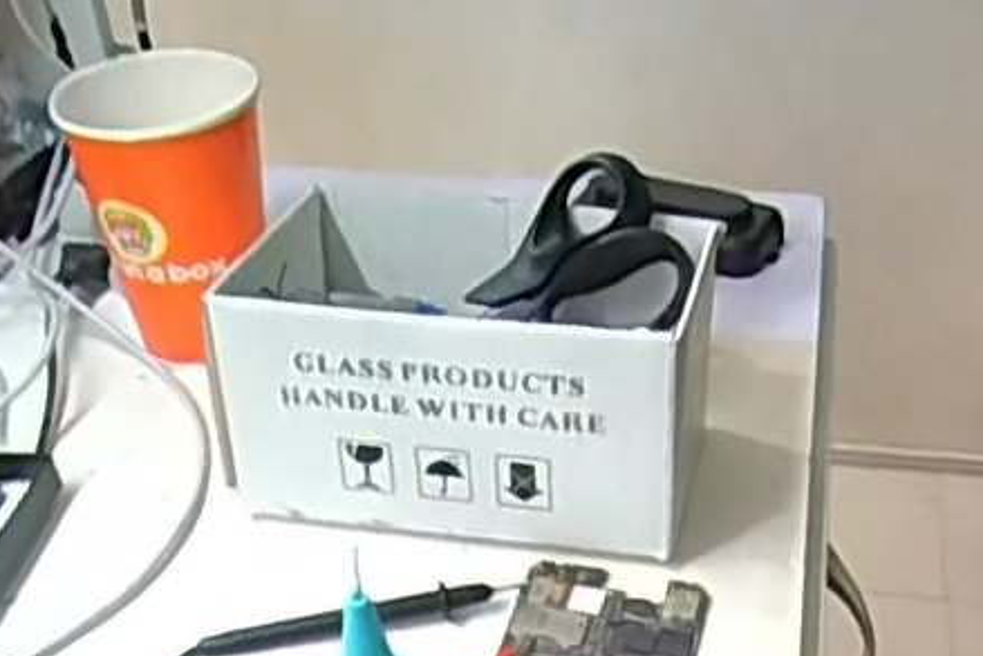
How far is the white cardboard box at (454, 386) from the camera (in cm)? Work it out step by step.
Edges: (208, 366), (707, 366)
Real size: about 19.7 cm
Size in pixels = 707 - 208 = 499 px
Focal length: about 1360 px
Depth = focal length * real size / size in pixels = 1360 * 19.7 / 499 = 53.7 cm
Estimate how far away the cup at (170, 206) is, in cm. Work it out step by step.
Edges: (84, 66), (203, 360)
Real size: about 14.3 cm
Size in pixels = sqrt((203 - 84)^2 + (360 - 66)^2) = 317 px
Depth = focal length * real size / size in pixels = 1360 * 14.3 / 317 = 61.4 cm
